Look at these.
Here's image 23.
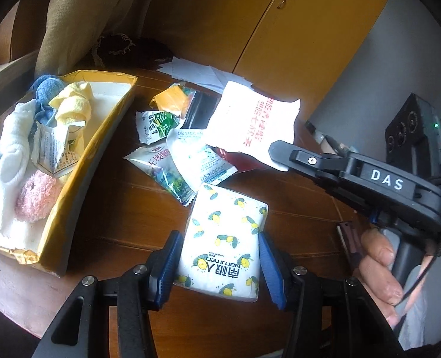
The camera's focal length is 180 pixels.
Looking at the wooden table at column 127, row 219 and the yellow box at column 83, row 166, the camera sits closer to the yellow box.
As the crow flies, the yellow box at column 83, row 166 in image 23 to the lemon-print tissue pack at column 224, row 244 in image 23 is 4.6 in.
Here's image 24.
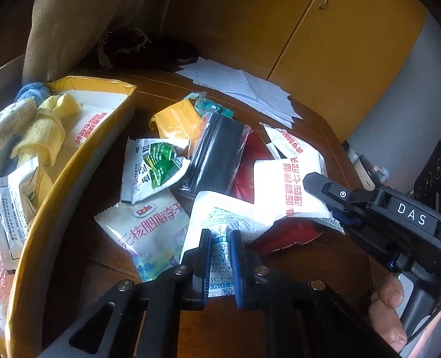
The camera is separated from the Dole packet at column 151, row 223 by 4.7 in.
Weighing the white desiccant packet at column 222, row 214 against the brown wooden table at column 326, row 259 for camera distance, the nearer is the white desiccant packet.
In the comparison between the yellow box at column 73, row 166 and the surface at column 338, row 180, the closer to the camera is the yellow box at column 73, row 166.
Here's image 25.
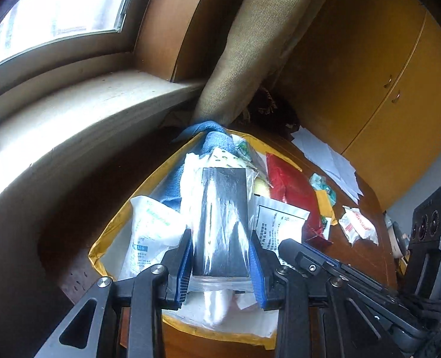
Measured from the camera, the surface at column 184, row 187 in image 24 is 6.0 in away.
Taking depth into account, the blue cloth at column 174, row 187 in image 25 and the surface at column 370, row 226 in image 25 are 17.4 in apart.
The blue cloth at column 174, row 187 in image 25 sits 8.3 in from the camera.
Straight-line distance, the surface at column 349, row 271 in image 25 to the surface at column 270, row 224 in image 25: 3.9 in.
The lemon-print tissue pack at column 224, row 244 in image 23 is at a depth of 4.2 in.
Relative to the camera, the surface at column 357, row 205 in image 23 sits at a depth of 5.6 in.
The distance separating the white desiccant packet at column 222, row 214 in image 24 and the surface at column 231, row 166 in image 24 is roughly 1.9 in.
